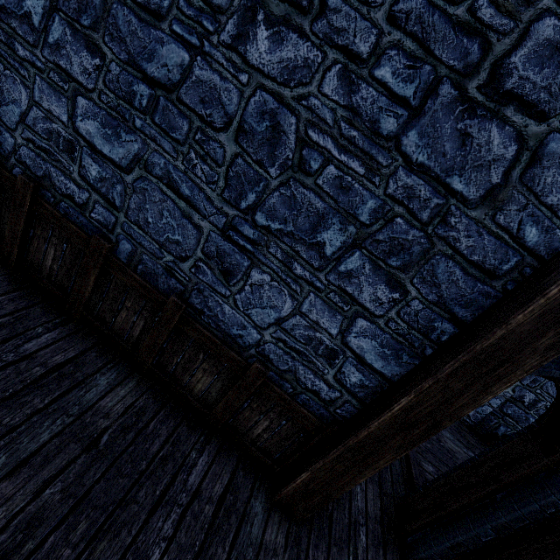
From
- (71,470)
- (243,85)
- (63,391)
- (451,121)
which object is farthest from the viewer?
(63,391)

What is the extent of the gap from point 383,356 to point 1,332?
3497mm

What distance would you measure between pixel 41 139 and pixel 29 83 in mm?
442

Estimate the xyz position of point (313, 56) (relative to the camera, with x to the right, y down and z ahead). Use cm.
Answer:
(22, -147, 184)

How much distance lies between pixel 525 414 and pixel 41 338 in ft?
30.6

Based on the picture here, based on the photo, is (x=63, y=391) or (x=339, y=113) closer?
(x=339, y=113)

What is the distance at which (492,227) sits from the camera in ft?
6.15

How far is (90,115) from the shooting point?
2.39 meters

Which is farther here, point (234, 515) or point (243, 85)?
point (234, 515)

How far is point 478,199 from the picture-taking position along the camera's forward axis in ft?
6.05

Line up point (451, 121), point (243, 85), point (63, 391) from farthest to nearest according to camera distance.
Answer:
1. point (63, 391)
2. point (243, 85)
3. point (451, 121)

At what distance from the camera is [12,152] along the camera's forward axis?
107 inches

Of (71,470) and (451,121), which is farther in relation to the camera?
(71,470)

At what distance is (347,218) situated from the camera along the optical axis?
209 centimetres

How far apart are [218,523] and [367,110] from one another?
3.53 m

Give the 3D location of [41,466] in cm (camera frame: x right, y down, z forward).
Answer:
(-179, 141, 211)

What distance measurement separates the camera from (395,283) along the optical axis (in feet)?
7.04

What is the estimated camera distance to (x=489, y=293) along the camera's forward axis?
6.56 feet

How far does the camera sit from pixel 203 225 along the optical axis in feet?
7.95

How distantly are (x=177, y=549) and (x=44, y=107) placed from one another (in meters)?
3.88

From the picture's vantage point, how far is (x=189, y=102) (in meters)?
2.14

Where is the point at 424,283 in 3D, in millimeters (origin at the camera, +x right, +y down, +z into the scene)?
(1082, 29, 2092)

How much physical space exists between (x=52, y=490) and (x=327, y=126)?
129 inches
